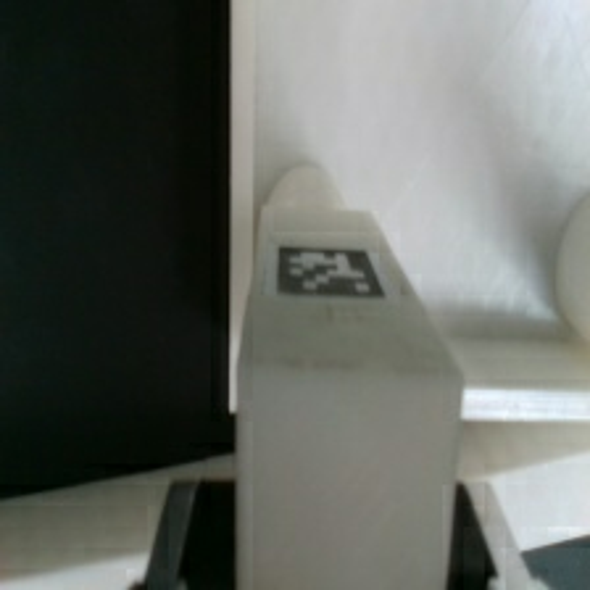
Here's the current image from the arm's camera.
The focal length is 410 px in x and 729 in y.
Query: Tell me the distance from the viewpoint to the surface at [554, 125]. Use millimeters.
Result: The camera is 155 millimeters from the surface at [554, 125].
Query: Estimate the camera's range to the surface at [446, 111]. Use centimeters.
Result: It's roughly 15.1 centimeters from the lens.
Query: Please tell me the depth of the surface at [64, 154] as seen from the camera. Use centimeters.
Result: I'd estimate 14.4 centimeters.
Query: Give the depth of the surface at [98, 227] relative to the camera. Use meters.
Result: It's about 0.149 meters away.
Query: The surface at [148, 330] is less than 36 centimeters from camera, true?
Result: Yes.
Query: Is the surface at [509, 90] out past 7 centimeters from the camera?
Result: Yes.
